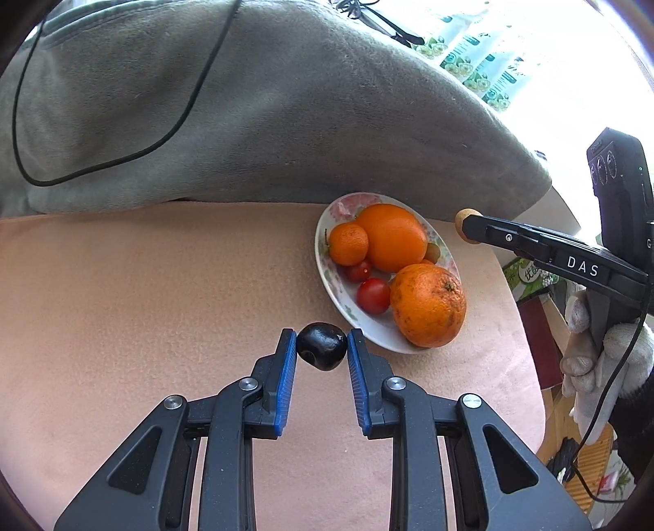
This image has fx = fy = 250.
Checking: how far is the surface at (273,316) from the surface at (491,114)?
[1] 9.7 centimetres [2] 28.9 centimetres [3] 49.9 centimetres [4] 16.7 centimetres
[2] 28.9 centimetres
If I'm looking through this camera, how far away is the surface at (273,316)?
[1] 13.0 centimetres [2] 19.7 centimetres
[2] 19.7 centimetres
Is the surface at (491,114) or is the surface at (448,92) the farther one from the camera?
[1] the surface at (448,92) [2] the surface at (491,114)
[2] the surface at (491,114)
